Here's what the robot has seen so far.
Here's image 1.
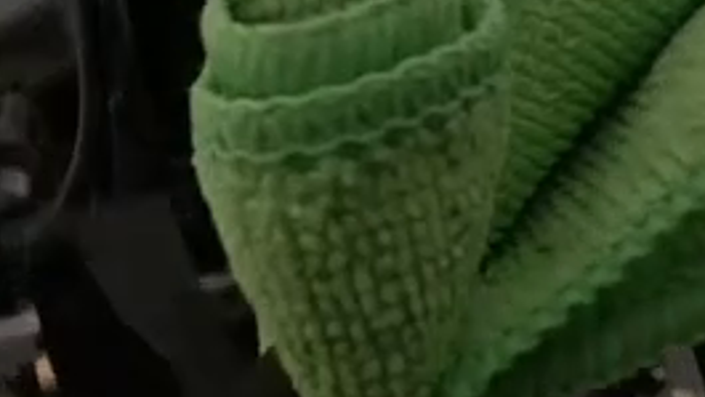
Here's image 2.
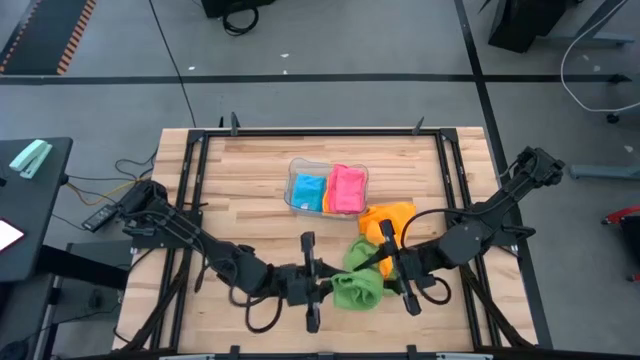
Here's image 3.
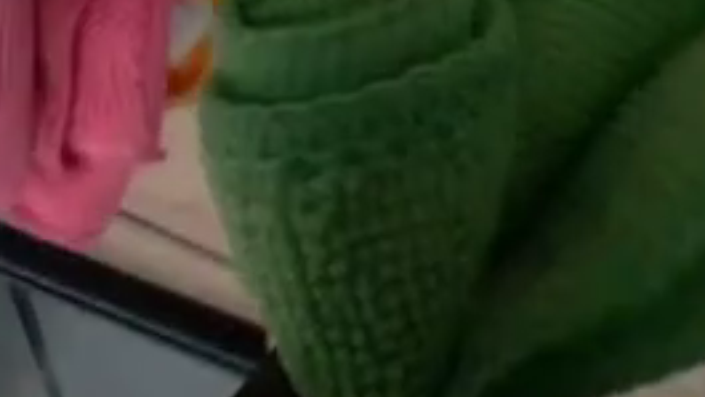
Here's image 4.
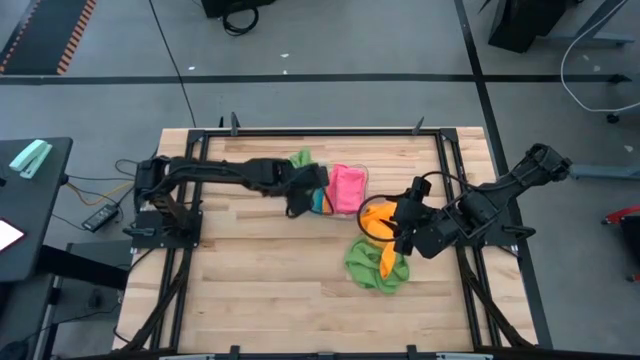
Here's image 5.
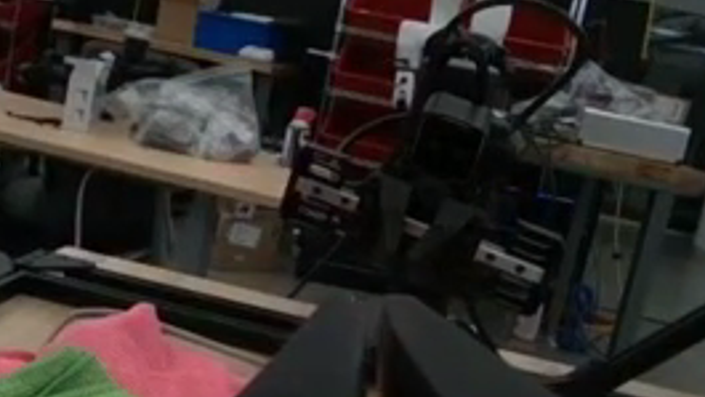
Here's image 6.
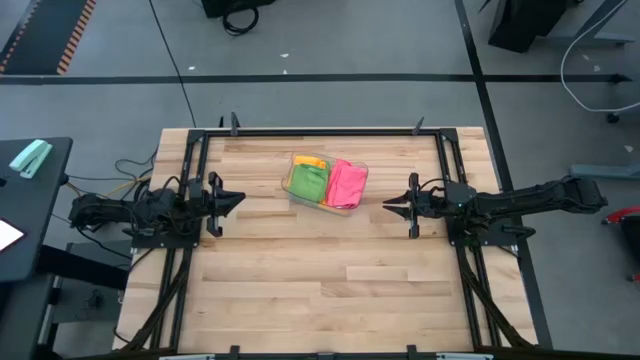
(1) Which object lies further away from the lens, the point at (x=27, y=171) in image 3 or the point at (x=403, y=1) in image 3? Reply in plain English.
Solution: Given the point at (x=27, y=171) in image 3 and the point at (x=403, y=1) in image 3, the farther one from the lens is the point at (x=27, y=171) in image 3.
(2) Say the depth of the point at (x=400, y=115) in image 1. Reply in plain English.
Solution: From the lens, the point at (x=400, y=115) in image 1 is about 7.3 centimetres away.
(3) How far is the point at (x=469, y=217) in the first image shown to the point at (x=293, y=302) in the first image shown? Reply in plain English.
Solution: The vector from the point at (x=469, y=217) in the first image shown to the point at (x=293, y=302) in the first image shown has a length of 1.7 centimetres.
